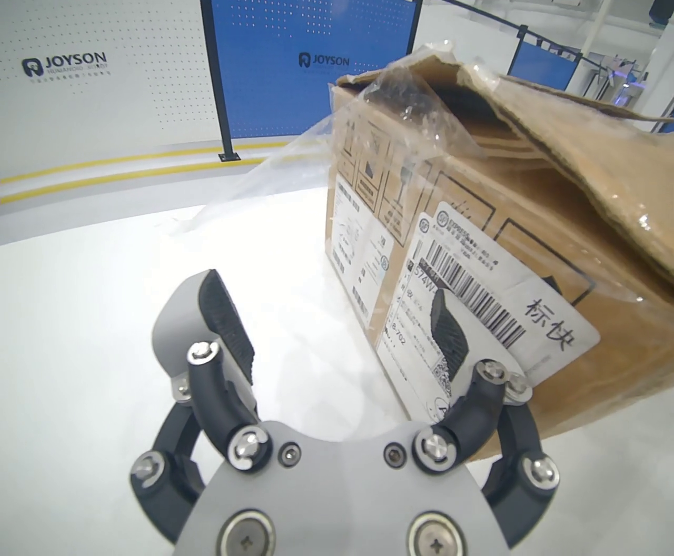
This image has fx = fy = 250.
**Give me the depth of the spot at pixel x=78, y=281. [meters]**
0.228 meters

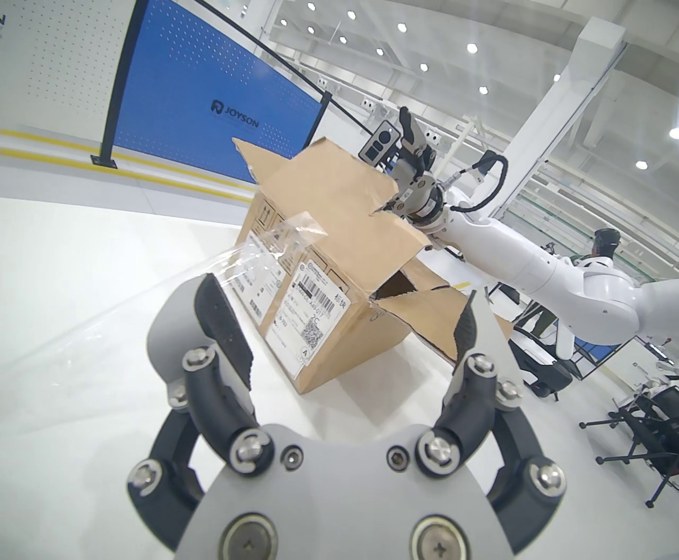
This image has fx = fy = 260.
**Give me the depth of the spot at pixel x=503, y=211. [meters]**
6.347 meters

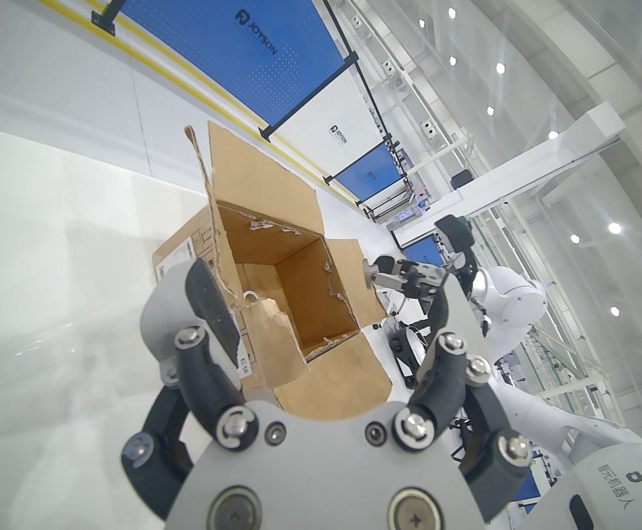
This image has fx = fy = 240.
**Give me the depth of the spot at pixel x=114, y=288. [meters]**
0.309 meters

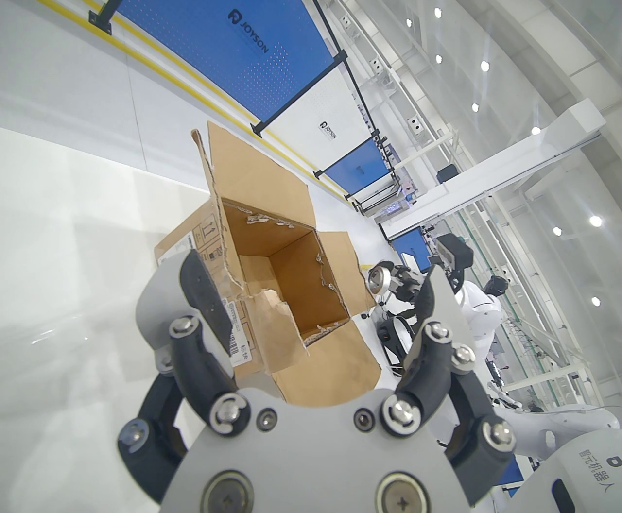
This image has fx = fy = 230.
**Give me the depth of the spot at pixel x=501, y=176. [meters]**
5.497 meters

